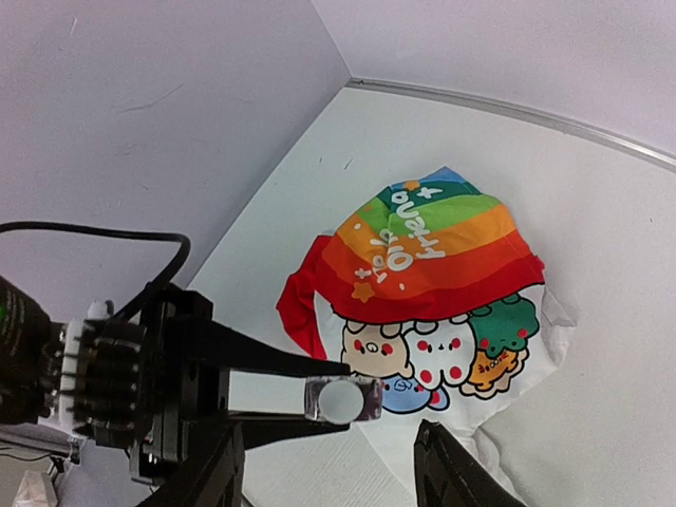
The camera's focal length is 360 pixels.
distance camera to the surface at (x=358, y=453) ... 39 cm
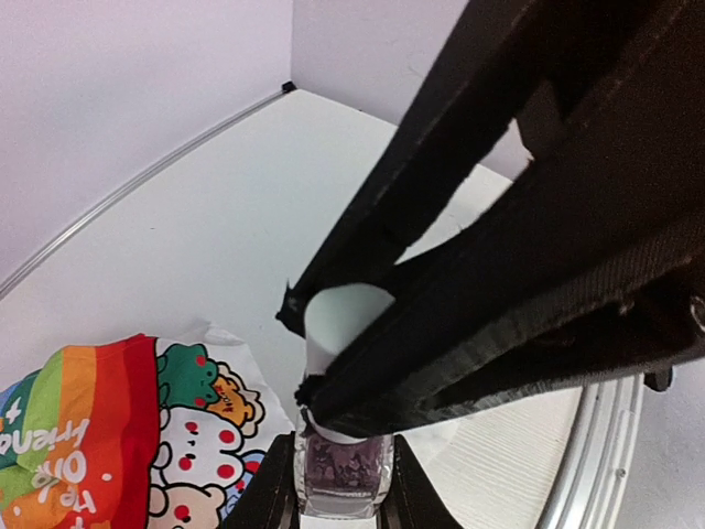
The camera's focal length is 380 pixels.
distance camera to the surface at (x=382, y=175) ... 6 cm
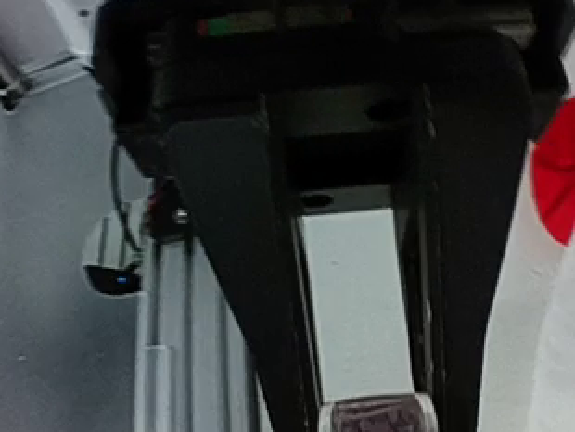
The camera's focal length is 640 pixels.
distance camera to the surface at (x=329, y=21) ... 11 cm
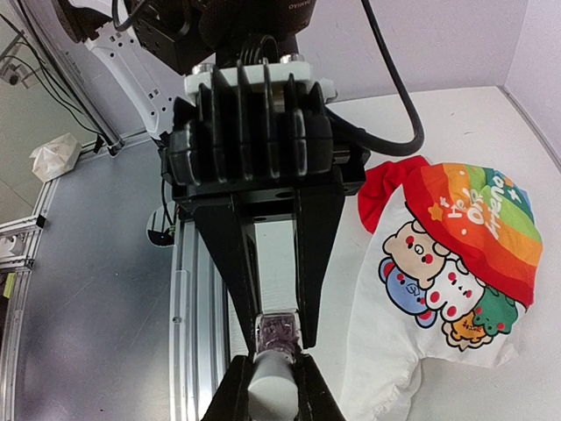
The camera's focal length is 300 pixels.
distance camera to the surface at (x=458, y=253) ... 32 cm
